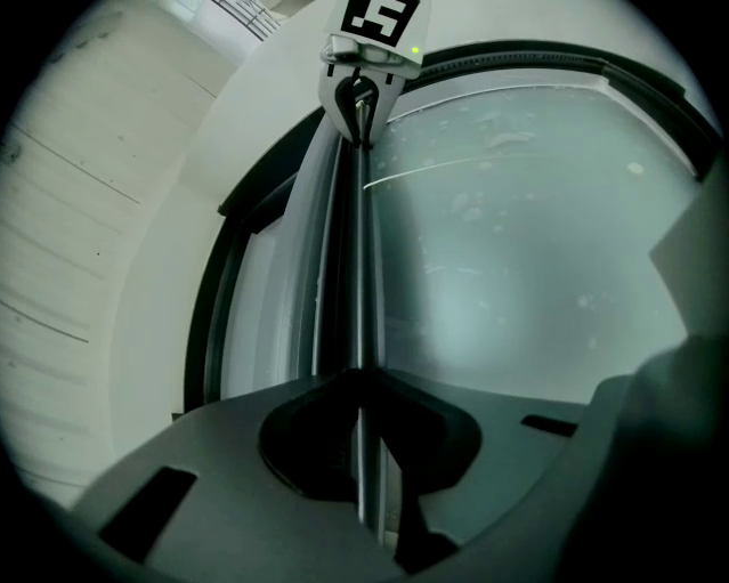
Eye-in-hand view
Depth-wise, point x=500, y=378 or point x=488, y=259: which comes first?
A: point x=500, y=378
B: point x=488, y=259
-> A
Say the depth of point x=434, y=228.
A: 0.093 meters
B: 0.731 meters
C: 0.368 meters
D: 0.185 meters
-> D
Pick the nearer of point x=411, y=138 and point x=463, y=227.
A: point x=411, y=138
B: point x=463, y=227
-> B
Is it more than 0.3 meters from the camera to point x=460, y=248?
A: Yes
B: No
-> B
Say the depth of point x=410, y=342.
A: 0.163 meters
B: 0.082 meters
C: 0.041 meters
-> A
